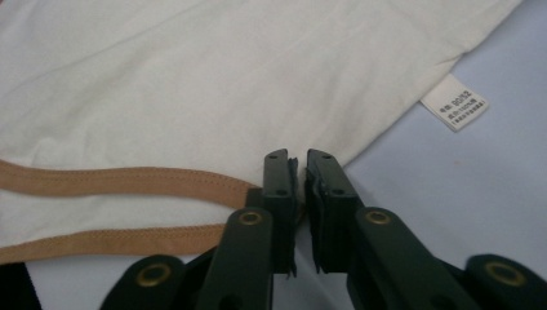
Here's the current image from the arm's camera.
The surface at [305, 251] has a depth from the camera of 4.1 in.
The surface at [200, 275] has a depth from the camera of 2.5 in.
From the viewpoint of this photo, the surface at [198, 100] is 6.8 in away.
